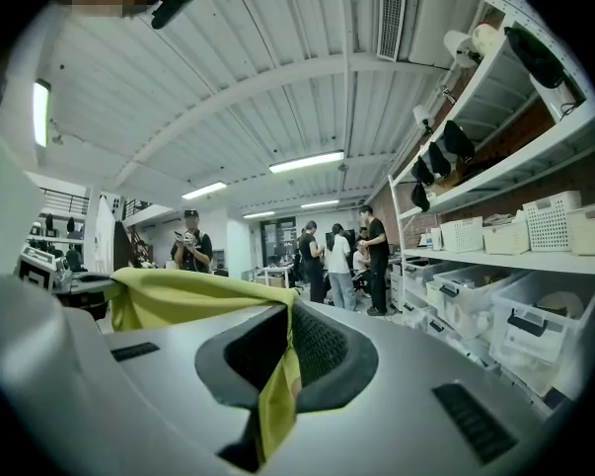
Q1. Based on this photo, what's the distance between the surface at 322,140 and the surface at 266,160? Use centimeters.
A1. Around 110.2 centimeters.

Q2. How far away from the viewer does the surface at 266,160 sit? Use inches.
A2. Around 102.9 inches.

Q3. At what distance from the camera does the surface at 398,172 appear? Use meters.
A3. Around 2.541 meters.

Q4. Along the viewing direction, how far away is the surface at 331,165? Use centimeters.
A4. Around 286.8 centimeters.

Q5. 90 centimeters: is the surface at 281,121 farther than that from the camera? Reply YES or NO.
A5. YES.

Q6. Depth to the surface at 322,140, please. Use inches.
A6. Around 85.7 inches.

